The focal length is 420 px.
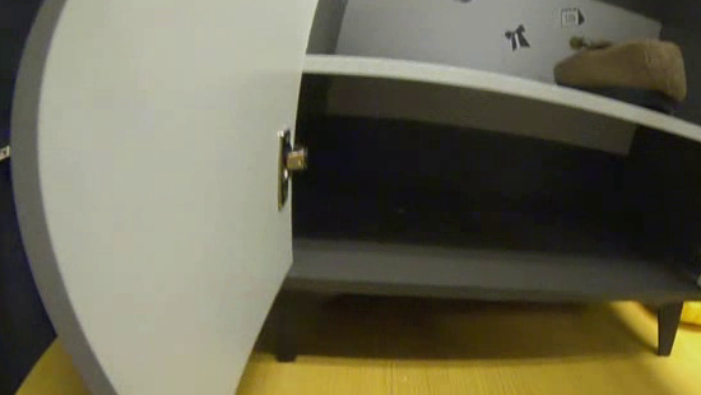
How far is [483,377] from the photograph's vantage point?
0.357 metres

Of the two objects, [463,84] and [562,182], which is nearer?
[463,84]

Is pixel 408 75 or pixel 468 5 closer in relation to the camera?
pixel 408 75

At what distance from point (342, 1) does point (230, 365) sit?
1.685ft

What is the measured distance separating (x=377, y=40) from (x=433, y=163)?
0.235 m

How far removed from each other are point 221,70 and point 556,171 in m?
0.547

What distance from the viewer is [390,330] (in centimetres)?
44.0

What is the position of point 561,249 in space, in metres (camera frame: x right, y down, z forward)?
(0.239, 0.064, 0.415)

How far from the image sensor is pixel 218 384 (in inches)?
7.55

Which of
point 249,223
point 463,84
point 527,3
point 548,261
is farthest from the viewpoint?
point 527,3

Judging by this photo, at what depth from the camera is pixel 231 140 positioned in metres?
0.211

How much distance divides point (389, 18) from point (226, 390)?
565mm

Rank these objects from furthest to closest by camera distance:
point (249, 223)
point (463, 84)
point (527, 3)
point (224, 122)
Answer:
point (527, 3)
point (463, 84)
point (249, 223)
point (224, 122)

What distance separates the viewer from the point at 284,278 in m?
0.349

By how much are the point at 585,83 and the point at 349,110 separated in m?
0.336

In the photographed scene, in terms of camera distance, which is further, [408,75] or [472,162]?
[472,162]

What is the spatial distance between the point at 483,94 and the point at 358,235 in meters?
0.310

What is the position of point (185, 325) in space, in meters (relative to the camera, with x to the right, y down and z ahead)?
(-0.079, 0.058, 0.166)

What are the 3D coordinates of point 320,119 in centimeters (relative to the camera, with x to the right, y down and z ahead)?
(-5.2, -13.5, 62.0)

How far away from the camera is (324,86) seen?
59.8 centimetres

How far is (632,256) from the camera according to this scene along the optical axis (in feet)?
1.302

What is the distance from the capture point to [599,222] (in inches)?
20.20

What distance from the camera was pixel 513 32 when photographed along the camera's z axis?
538 millimetres
